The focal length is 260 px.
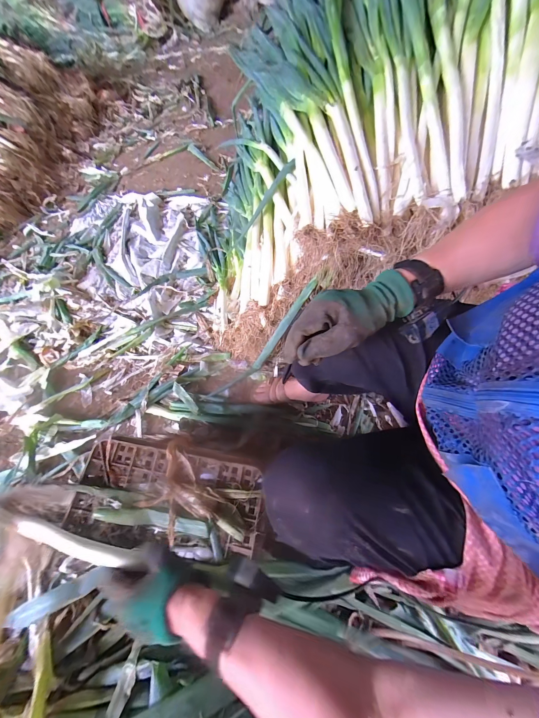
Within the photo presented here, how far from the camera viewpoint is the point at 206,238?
1.184 m

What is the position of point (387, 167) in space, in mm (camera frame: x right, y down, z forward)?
(260, -423, 564)

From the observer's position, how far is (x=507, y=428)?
0.208 metres

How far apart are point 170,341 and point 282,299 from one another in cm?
48.0

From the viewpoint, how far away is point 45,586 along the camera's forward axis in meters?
0.450

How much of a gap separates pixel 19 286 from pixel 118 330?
0.558 meters

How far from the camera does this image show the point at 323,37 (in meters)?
0.611

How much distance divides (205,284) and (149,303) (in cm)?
23.0

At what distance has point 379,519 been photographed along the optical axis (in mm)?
283

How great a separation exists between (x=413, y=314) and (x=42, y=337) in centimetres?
124.4

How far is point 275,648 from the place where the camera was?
249 millimetres

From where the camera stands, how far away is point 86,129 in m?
1.722

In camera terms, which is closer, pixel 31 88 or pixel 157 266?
pixel 157 266

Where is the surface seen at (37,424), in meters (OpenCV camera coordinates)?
(-0.730, 0.205, 0.805)

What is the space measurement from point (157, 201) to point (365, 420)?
1.436 metres

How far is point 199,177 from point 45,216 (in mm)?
842

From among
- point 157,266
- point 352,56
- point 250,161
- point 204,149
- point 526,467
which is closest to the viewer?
point 526,467

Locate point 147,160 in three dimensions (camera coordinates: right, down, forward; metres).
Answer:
(-0.734, -1.200, 1.544)

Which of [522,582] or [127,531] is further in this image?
[127,531]

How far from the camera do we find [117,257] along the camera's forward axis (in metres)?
1.177

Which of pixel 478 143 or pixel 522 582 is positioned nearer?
pixel 522 582

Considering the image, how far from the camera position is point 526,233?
289 mm

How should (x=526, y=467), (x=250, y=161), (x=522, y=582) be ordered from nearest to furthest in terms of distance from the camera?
(x=526, y=467), (x=522, y=582), (x=250, y=161)
